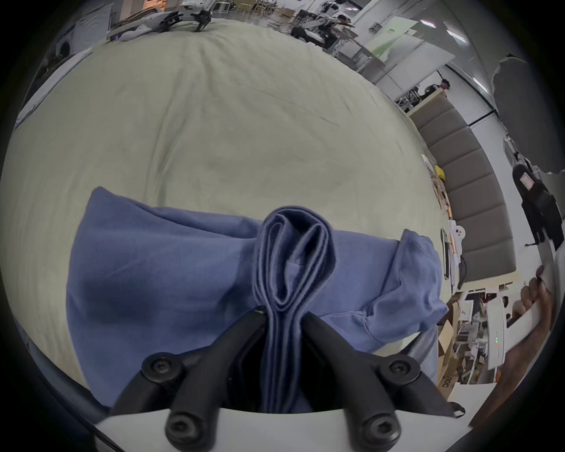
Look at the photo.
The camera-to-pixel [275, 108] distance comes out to 17.0 centimetres.
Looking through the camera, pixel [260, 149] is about 14.5 centimetres away.
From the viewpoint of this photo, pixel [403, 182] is 28.0 centimetres away.
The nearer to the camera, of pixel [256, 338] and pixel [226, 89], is pixel [256, 338].
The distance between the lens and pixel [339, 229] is 15.9 centimetres.
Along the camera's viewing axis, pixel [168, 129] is 11.0 centimetres out.
